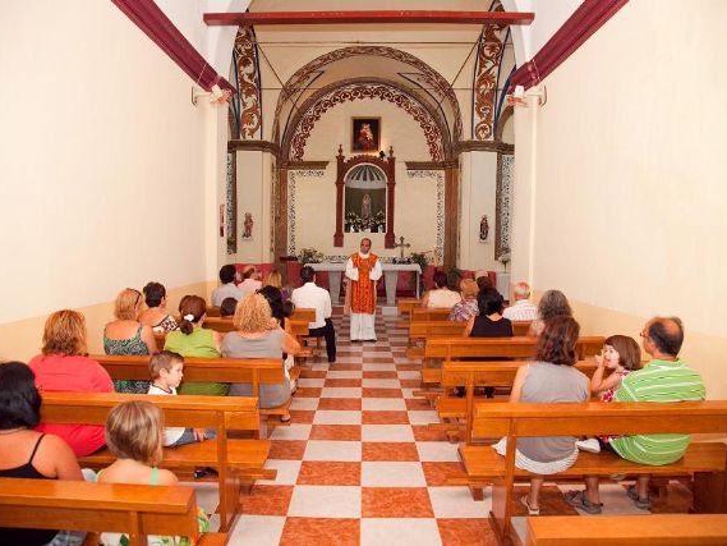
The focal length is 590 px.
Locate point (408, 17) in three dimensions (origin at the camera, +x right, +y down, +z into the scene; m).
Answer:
(0.54, -3.07, 7.13)

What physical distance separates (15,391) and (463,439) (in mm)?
3222

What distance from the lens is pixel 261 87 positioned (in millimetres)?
11964

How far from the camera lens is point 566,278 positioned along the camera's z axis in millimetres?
6000

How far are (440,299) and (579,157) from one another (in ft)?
7.66

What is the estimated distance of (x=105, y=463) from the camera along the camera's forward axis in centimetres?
307

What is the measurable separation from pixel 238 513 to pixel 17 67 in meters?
2.91

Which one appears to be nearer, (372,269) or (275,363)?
(275,363)

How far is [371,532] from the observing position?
309 centimetres

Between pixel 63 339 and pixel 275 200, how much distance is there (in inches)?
443

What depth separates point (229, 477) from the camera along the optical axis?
3142mm

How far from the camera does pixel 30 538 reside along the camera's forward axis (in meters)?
2.14

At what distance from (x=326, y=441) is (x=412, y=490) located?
104 cm

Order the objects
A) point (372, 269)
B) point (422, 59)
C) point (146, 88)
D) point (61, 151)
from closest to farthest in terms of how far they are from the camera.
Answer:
point (61, 151), point (146, 88), point (372, 269), point (422, 59)

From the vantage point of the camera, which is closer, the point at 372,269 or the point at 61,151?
the point at 61,151

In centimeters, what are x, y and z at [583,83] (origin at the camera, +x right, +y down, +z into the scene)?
(207, -178, 562)

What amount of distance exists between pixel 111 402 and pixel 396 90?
13074 millimetres

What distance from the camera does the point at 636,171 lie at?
14.8 ft

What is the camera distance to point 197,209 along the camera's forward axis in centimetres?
728

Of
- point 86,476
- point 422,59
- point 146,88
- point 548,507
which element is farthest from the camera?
point 422,59

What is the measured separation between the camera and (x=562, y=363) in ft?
10.1

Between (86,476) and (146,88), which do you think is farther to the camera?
(146,88)

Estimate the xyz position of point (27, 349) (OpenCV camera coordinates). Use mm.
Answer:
(-2087, 476, 3646)
